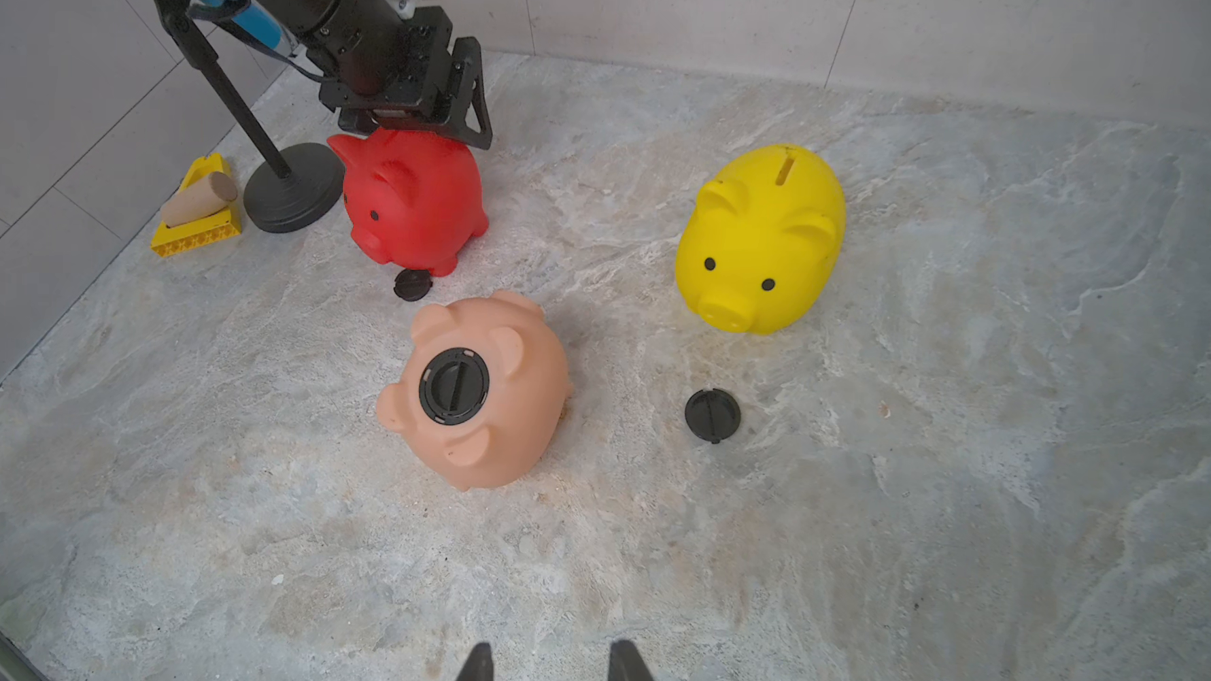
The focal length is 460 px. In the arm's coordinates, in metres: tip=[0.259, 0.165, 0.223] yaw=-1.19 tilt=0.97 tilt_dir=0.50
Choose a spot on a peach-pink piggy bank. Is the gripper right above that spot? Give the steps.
Peach-pink piggy bank: pixel (473, 405)
Spot straight below the gripper: (611, 664)
Offset right in the picture: about -0.067 m
Offset up in the picture: about 0.121 m
Picture right, in the arm's axes = (cos(yaw), sin(yaw)) = (cos(-1.19), sin(-1.19)) = (0.372, -0.928)
Picture up, in the arm's axes = (-sin(yaw), cos(yaw)) = (0.928, 0.372)
Move = offset right * picture right + offset up * picture up = -0.067 * (0.372, -0.928) + 0.121 * (0.928, 0.372) = (0.087, 0.107) m
New position = tip + move = (0.259, 0.165) + (0.087, 0.107) = (0.346, 0.272) m
Length of the move = sqrt(0.087^2 + 0.107^2) = 0.138 m
Lined up (within 0.02 m)? 0.138 >= 0.02, so no
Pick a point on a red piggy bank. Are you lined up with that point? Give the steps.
Red piggy bank: pixel (410, 173)
Spot straight below the gripper: (611, 664)
Offset right in the picture: about -0.135 m
Offset up in the picture: about 0.315 m
Picture right, in the arm's axes = (cos(yaw), sin(yaw)) = (cos(-1.19), sin(-1.19)) = (0.372, -0.928)
Picture up, in the arm's axes = (-sin(yaw), cos(yaw)) = (0.928, 0.372)
Move = offset right * picture right + offset up * picture up = -0.135 * (0.372, -0.928) + 0.315 * (0.928, 0.372) = (0.242, 0.242) m
New position = tip + move = (0.259, 0.165) + (0.242, 0.242) = (0.501, 0.407) m
Length of the move = sqrt(0.242^2 + 0.242^2) = 0.342 m
Lined up (within 0.02 m)? 0.342 >= 0.02, so no
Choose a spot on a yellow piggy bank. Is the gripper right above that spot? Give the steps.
Yellow piggy bank: pixel (763, 233)
Spot straight below the gripper: (611, 664)
Offset right in the picture: about 0.107 m
Offset up in the picture: about 0.210 m
Picture right, in the arm's axes = (cos(yaw), sin(yaw)) = (cos(-1.19), sin(-1.19)) = (0.372, -0.928)
Picture up, in the arm's axes = (-sin(yaw), cos(yaw)) = (0.928, 0.372)
Move = offset right * picture right + offset up * picture up = 0.107 * (0.372, -0.928) + 0.210 * (0.928, 0.372) = (0.235, -0.021) m
New position = tip + move = (0.259, 0.165) + (0.235, -0.021) = (0.494, 0.144) m
Length of the move = sqrt(0.235^2 + (-0.021)^2) = 0.236 m
Lined up (within 0.02 m)? 0.236 >= 0.02, so no
